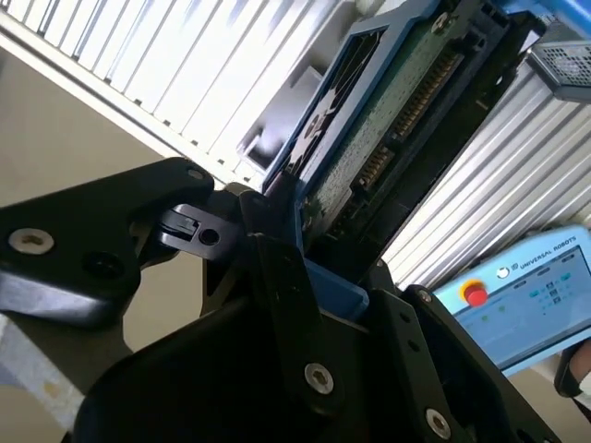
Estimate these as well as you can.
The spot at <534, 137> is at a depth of 456 millimeters.
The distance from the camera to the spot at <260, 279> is 85 millimeters.
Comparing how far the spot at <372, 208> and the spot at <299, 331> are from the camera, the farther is the spot at <372, 208>.
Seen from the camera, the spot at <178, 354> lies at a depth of 67 millimeters.
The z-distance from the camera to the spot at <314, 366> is 68 millimeters.
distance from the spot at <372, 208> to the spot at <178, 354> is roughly 75 millimeters
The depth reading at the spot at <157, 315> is 1615 millimeters.
